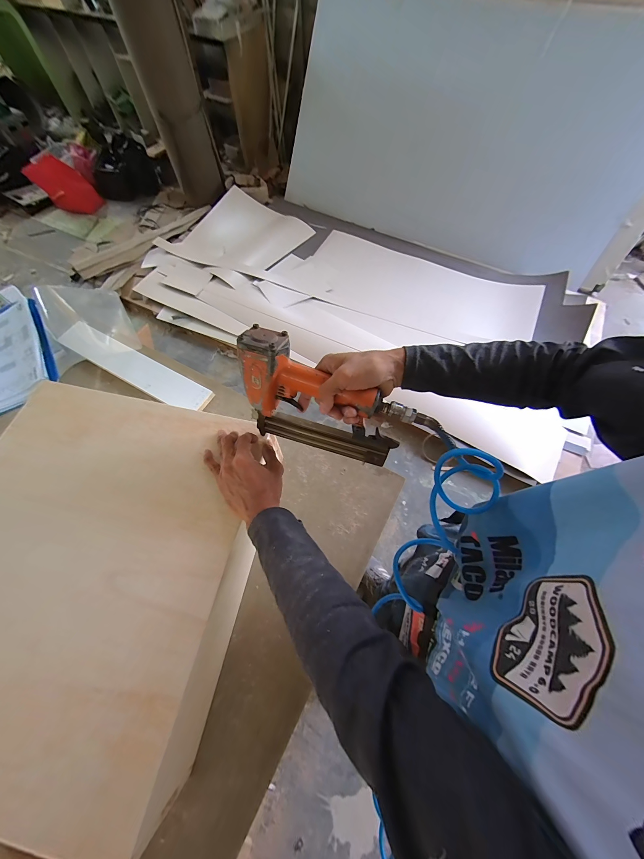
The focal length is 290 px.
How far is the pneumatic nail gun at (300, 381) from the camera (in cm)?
42.3
